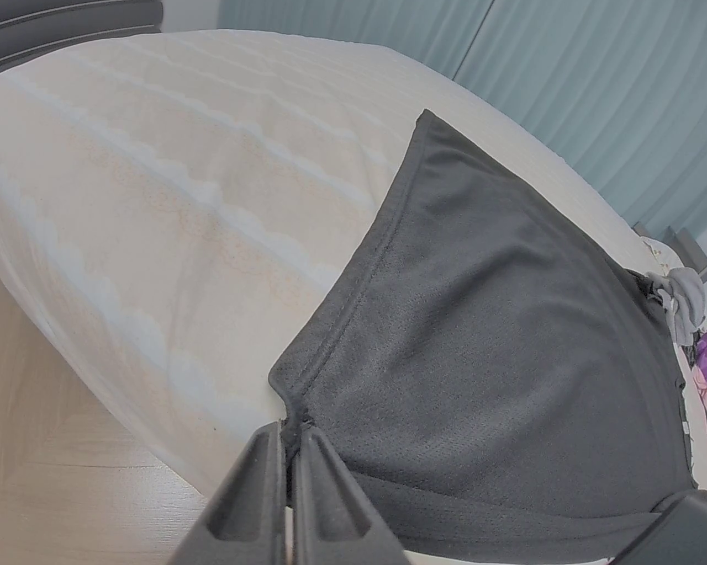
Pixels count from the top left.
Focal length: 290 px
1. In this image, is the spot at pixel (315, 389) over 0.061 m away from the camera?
Yes
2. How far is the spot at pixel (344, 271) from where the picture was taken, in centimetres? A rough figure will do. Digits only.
14
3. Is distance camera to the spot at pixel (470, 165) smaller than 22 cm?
No
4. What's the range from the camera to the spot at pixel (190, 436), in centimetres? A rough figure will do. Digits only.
10
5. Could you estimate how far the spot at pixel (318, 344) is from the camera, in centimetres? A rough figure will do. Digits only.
12
